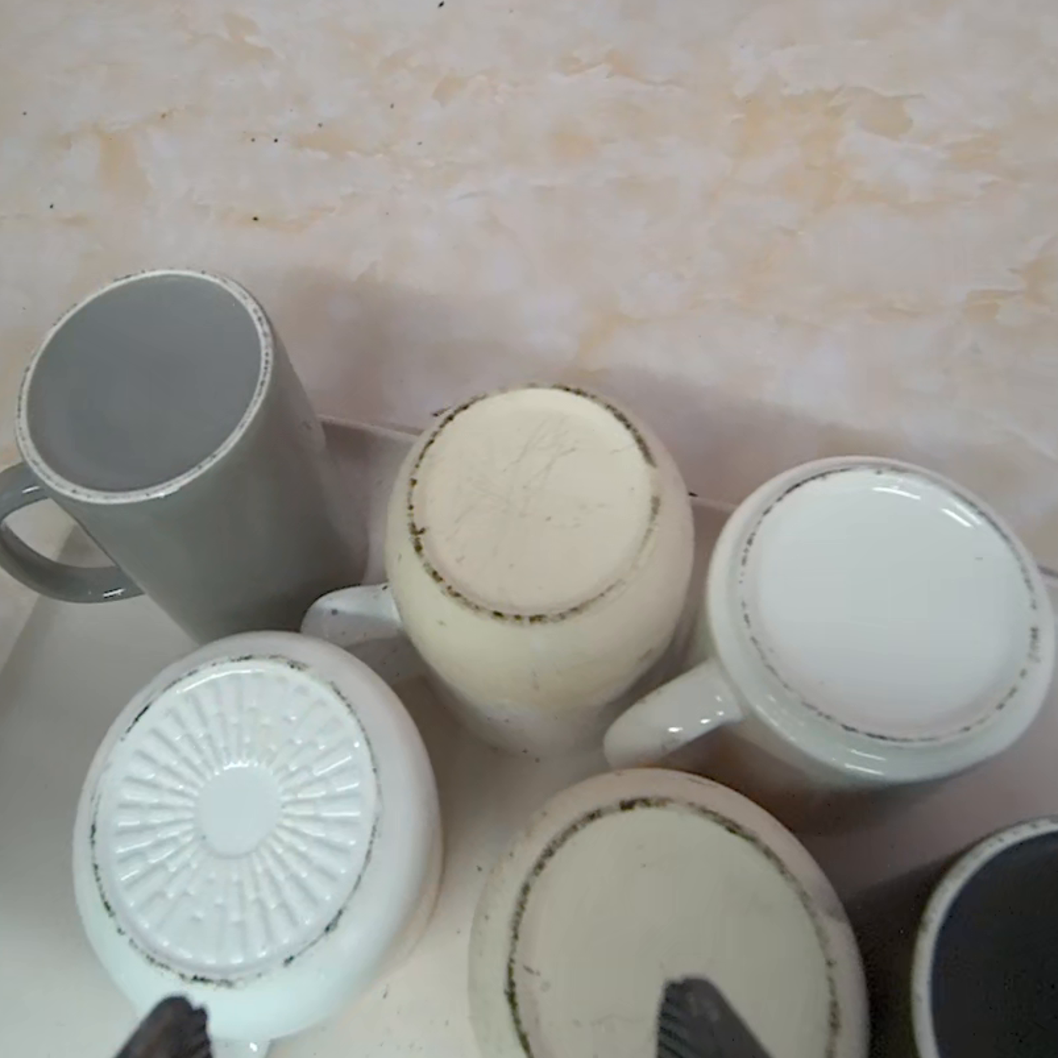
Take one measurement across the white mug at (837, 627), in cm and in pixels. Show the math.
Physical size ≈ 8.2 cm
Opposite edges: (818, 788), (858, 458)
Apparent size = √((858 - 818)² + (788 - 458)²) = 332 px
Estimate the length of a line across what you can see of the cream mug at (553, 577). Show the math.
Physical size ≈ 8.3 cm
Opposite edges: (397, 478), (665, 648)
Apparent size = √((665 - 397)² + (648 - 478)²) = 317 px
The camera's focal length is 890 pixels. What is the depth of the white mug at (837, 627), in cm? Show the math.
Distance = focal length × physical size / apparent size = 890 × 8.2 / 332 = 22.0 cm
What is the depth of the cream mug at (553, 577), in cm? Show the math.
Distance = focal length × physical size / apparent size = 890 × 8.3 / 317 = 23.3 cm
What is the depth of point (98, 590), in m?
0.329
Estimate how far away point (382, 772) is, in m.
0.217
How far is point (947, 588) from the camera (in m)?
0.221
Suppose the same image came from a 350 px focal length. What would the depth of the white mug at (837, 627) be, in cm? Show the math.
Distance = focal length × physical size / apparent size = 350 × 8.2 / 332 = 8.6 cm
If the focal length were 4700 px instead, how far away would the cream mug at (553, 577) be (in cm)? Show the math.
Distance = focal length × physical size / apparent size = 4700 × 8.3 / 317 = 123.1 cm
